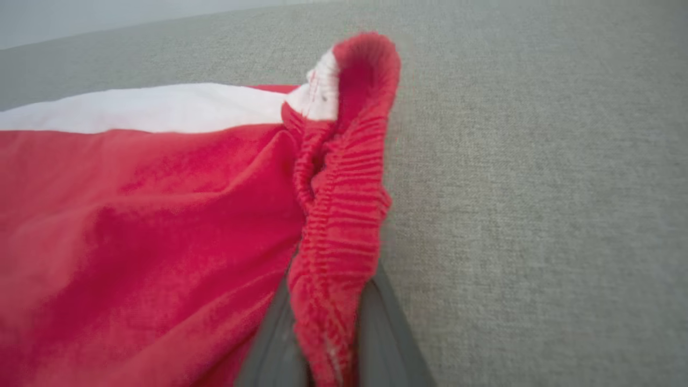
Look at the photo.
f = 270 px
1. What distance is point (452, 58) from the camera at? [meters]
About 0.131 meters.
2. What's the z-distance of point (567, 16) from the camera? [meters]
About 0.154 meters.
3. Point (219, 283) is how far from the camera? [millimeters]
About 83 millimeters.
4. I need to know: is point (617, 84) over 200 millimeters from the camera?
Nope.
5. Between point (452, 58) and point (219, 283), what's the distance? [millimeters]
About 142 millimeters.
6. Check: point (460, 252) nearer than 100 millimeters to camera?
Yep.
